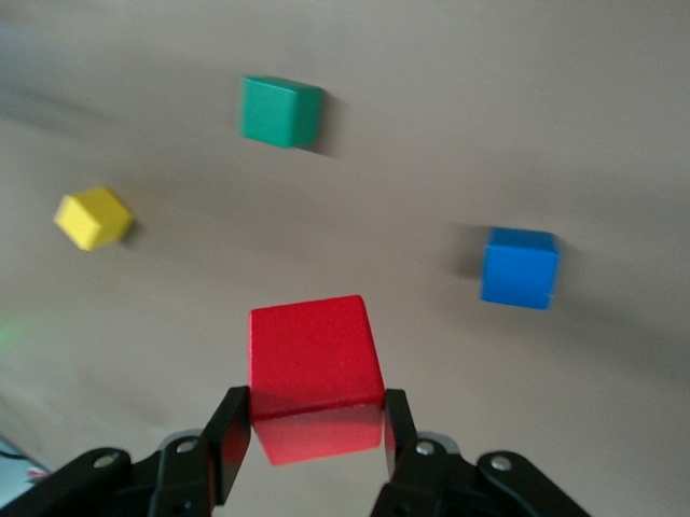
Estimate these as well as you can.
- If the blue block located at (520, 268) drifted to the left in the image, would it gain clearance from the red block located at (315, 372)?
= no
- If I put my fingers on the right side of the blue block located at (520, 268), from the camera's view, are they between the blue block located at (520, 268) and the red block located at (315, 372)?
= no
- Plotting raw top-origin pixel (x, y) centers on a standard y-up chart, which point sits nearer the chart's bottom, the blue block located at (520, 268) or the red block located at (315, 372)?
= the blue block
- A rangefinder aimed at the blue block located at (520, 268) accidentally measured the red block located at (315, 372) instead. Is the resulting reading for the blue block located at (520, 268) too low or too high?
= too low
